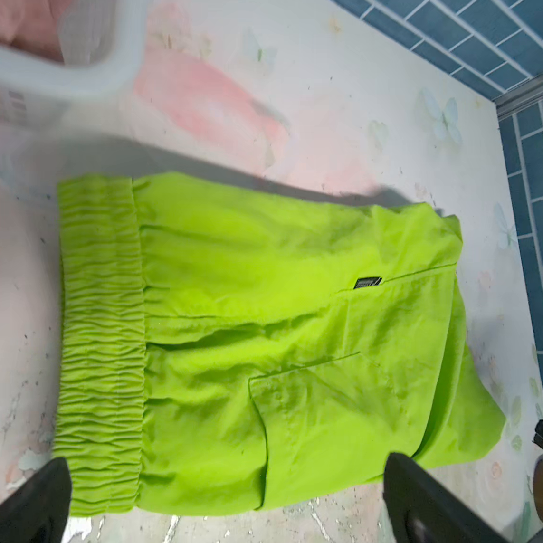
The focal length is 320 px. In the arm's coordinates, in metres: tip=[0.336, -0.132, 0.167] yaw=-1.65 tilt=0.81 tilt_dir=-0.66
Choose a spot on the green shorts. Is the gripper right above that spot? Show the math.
Green shorts: pixel (268, 354)
Going straight down, the gripper lands at: (129, 410)
Gap right in the image ≈ 0.114 m
Gap up in the image ≈ 0.028 m
Image right, in the arm's axes = (cos(yaw), sin(yaw)) = (cos(-1.65), sin(-1.65)) = (-0.079, -0.997)
Image up, in the arm's axes = (-sin(yaw), cos(yaw)) = (0.997, -0.079)
Move = gap right × image right + gap up × image up = 0.114 × (-0.079, -0.997) + 0.028 × (0.997, -0.079) = (0.019, -0.116) m
Target = tip + move = (0.336, -0.132) + (0.019, -0.116) = (0.355, -0.248) m
Length of the move = √(0.019² + (-0.116)²) = 0.118 m
Lined up (within 0.02 m)? 0.118 ≥ 0.02, so no
